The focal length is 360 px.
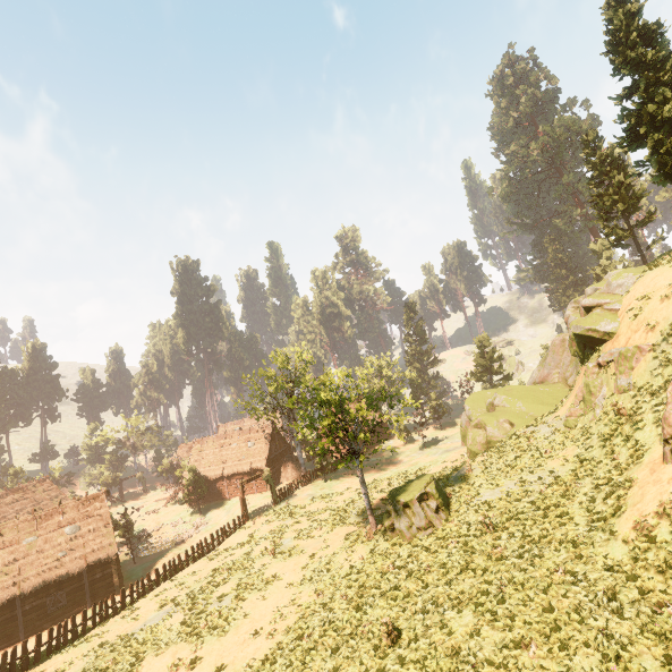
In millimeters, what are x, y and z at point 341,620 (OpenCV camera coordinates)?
(280, 12366, 16121)

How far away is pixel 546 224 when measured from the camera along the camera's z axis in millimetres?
72884

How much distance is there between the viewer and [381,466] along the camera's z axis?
150 ft

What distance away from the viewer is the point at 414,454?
46070 millimetres

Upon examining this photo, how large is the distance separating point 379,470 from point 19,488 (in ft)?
151

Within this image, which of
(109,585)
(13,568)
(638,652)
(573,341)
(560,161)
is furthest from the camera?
(560,161)

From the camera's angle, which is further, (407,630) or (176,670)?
(176,670)

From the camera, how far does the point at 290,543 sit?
26.8m

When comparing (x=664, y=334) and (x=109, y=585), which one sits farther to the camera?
(x=109, y=585)

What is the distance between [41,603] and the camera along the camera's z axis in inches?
1128

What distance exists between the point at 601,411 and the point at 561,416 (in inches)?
198

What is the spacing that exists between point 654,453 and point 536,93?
78.1m

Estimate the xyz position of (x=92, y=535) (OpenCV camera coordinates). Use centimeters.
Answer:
(-2064, 1693, 3196)

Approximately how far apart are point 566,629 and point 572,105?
88480 mm

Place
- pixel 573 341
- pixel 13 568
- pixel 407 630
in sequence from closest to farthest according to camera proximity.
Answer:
pixel 407 630 → pixel 573 341 → pixel 13 568

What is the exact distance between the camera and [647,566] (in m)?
10.7

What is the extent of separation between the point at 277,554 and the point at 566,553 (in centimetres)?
1866

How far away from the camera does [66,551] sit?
30671 mm

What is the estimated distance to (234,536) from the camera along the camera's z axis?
32.3m

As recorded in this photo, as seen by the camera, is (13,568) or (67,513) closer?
(13,568)

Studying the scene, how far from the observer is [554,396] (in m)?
30.5

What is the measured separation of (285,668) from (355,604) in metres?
3.61

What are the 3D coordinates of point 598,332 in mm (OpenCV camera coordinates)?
(15800, -208, 21265)
